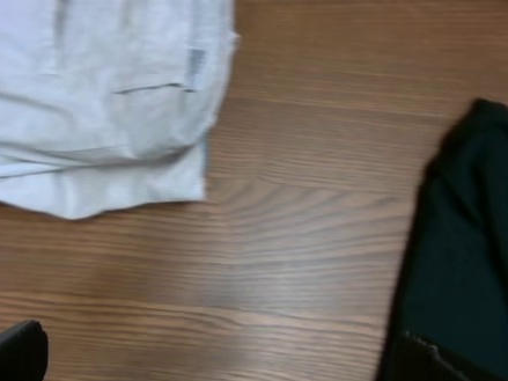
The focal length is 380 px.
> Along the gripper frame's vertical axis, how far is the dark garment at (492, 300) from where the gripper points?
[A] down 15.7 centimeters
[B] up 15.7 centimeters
A
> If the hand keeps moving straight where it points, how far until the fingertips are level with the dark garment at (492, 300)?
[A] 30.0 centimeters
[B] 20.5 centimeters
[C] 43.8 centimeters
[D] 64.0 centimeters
B
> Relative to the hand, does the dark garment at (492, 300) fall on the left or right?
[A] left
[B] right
B
